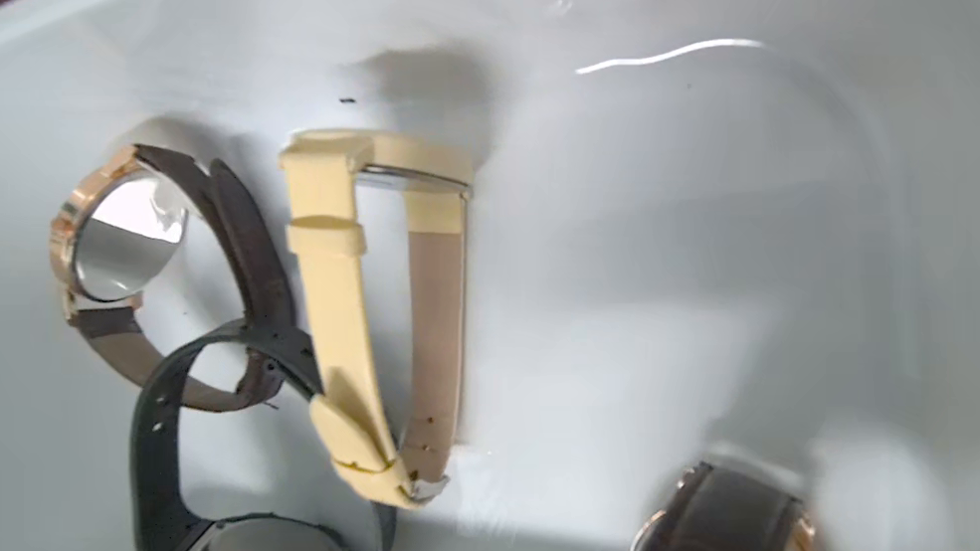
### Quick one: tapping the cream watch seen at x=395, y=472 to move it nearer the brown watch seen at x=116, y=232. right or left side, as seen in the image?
Right.

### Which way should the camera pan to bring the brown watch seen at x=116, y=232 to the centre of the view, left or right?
Left.

